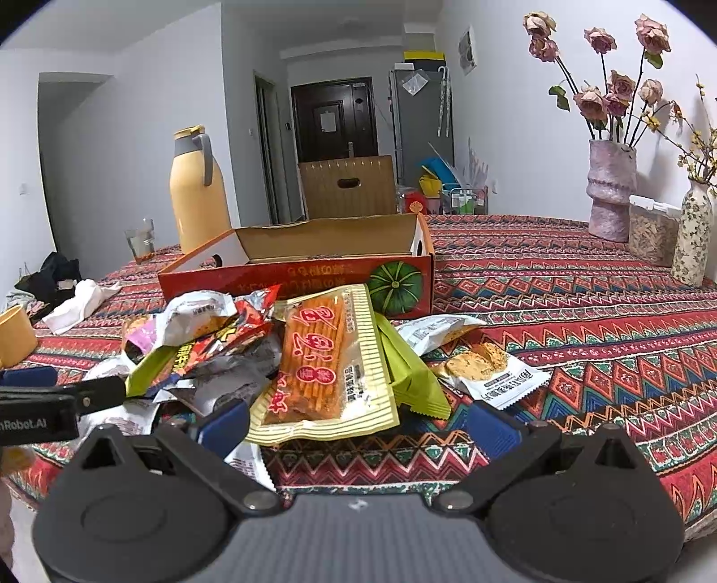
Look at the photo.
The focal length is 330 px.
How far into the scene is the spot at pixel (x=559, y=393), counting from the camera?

8.7 inches.

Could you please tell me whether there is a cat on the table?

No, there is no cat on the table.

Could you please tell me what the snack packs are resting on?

They are resting on a table covered with a cloth.

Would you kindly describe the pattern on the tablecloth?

It has colourful rows of geometric shapes such as zigzags, triangles and diamonds.

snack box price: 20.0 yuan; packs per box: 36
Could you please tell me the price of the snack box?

20.0 yuan

